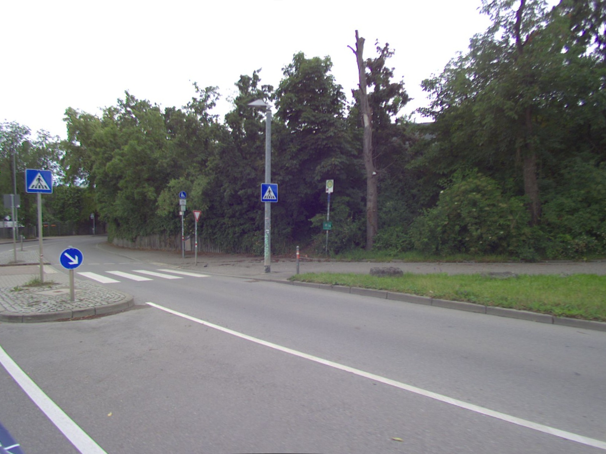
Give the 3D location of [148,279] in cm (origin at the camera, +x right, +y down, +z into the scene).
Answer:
(-542, 178, 1294)

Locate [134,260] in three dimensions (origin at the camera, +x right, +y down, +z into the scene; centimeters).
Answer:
(-981, 192, 2146)

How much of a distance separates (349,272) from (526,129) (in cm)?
815

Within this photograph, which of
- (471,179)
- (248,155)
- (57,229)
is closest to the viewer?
(471,179)

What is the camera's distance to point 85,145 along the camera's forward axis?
37.0 m

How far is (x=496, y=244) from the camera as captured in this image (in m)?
14.9

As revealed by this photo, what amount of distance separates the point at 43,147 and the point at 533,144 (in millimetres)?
49179

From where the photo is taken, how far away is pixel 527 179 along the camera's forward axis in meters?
14.9

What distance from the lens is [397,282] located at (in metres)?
9.38

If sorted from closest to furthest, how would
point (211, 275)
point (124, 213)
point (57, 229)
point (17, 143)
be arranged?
1. point (211, 275)
2. point (124, 213)
3. point (17, 143)
4. point (57, 229)

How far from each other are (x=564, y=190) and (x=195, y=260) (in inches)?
680

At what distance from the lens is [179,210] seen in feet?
71.1

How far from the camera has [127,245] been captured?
30567 millimetres

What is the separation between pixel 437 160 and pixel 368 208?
3723 millimetres

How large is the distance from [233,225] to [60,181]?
35858 mm

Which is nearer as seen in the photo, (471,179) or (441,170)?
(471,179)

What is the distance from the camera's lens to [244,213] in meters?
20.5

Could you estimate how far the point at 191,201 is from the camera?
871 inches

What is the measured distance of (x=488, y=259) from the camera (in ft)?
46.5

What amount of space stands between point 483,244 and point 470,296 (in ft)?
25.7

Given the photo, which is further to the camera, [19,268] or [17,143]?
[17,143]

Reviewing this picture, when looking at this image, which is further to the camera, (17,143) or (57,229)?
(57,229)

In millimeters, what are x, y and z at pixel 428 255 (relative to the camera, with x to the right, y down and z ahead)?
(4822, 1052, 14892)
